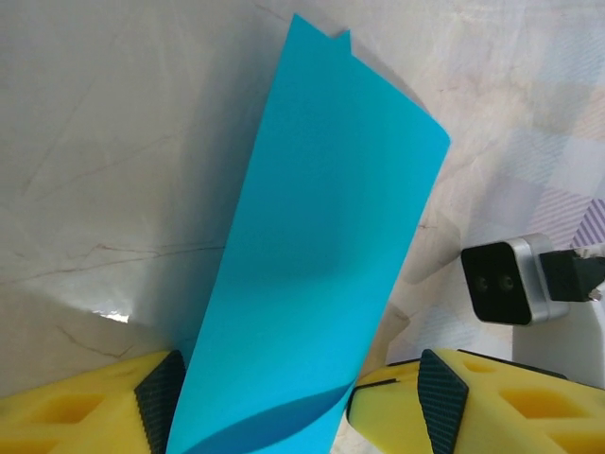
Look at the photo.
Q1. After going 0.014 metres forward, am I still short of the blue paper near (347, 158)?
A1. Yep.

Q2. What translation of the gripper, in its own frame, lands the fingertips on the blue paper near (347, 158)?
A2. 0.5 inches right, 1.8 inches up, 1.2 inches forward.

